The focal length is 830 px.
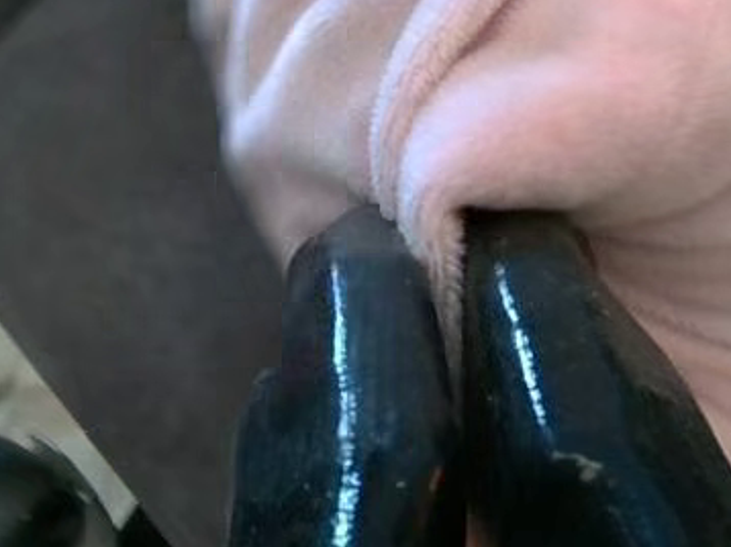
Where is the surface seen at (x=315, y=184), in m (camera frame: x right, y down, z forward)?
(-0.006, -0.011, 0.102)

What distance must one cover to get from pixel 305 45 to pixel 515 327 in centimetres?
5.3

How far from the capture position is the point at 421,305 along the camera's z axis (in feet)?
0.215

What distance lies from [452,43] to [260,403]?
0.127 ft

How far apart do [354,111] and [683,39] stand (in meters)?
0.036

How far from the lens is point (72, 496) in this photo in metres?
0.550

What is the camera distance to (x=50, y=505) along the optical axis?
20.80 inches

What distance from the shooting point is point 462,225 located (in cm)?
7.1

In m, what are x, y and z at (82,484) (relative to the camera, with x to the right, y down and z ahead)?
(-0.200, 0.149, 0.575)

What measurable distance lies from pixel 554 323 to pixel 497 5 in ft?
0.109

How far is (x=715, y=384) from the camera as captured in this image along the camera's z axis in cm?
10.6

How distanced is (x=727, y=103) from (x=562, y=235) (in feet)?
0.074

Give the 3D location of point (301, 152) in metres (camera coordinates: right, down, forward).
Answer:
(-0.008, -0.015, 0.103)

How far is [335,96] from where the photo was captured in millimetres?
97

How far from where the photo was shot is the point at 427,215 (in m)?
0.071

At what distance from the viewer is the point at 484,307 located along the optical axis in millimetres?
66

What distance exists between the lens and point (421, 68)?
78 millimetres

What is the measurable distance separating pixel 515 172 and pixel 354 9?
3.6 centimetres
